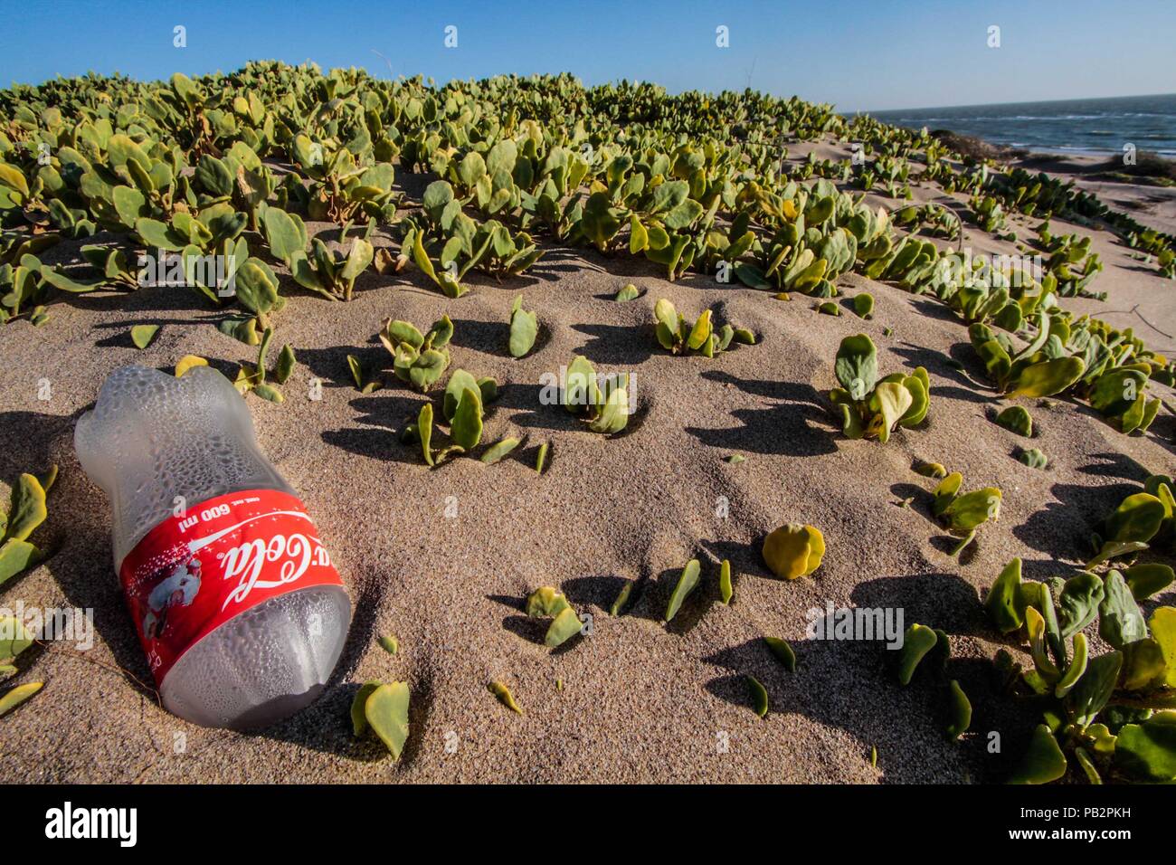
1. Please work out how wide the coca-cola bottle at 212,550 is.
Options: 29.8 centimeters | 7.1 centimeters | 14.5 centimeters | 61.2 centimeters
7.1 centimeters
2. How long is the red bottle label at 218,567 please?
Options: 50.4 centimeters | 7.1 centimeters | 13.7 centimeters | 26.3 centimeters
7.1 centimeters
3. What's the physical length of the bottle base at 261,661?
Options: 75.7 centimeters | 34.5 centimeters | 7.1 centimeters | 15.7 centimeters
7.1 centimeters
